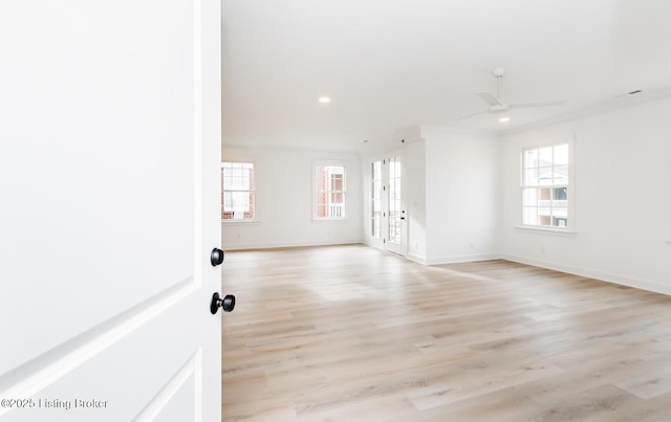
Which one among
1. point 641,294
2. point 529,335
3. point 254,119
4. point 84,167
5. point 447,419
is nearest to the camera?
point 84,167

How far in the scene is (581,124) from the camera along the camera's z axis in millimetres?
4836

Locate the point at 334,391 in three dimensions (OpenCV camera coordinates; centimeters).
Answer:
(0, 113, 192)

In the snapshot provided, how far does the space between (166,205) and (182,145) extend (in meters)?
0.16

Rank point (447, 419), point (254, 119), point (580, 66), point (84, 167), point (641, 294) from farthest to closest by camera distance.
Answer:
point (254, 119)
point (641, 294)
point (580, 66)
point (447, 419)
point (84, 167)

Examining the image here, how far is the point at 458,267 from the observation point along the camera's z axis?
18.0ft

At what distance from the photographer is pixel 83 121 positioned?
43 centimetres

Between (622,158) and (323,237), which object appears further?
(323,237)

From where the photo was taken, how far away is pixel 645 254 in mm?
4098

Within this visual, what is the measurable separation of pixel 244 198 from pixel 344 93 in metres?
4.64

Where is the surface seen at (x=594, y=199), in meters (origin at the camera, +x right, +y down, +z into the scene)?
(3.94, -0.17, 4.66)

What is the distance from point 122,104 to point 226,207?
7.44 m

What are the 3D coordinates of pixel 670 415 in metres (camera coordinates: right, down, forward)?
(1.87, 1.14, 1.72)

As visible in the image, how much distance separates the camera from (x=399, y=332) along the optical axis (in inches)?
109

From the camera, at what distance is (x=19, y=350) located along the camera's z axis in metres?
0.34

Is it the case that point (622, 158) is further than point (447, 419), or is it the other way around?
point (622, 158)

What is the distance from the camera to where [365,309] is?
338 cm

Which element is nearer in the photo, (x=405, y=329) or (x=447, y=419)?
(x=447, y=419)

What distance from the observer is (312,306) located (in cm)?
350

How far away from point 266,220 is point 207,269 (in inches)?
280

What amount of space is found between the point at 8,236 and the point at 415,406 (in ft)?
6.54

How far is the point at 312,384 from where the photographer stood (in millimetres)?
1986

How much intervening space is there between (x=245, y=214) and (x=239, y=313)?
4756 millimetres
